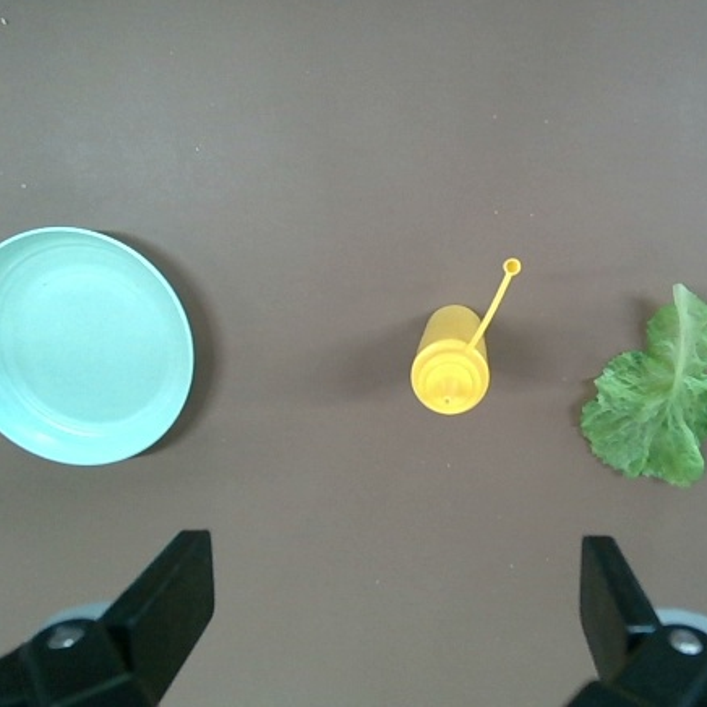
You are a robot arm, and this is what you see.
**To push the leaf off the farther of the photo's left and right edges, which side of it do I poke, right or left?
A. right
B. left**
A.

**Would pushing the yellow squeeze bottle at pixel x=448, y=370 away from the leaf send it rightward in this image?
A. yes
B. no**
B.

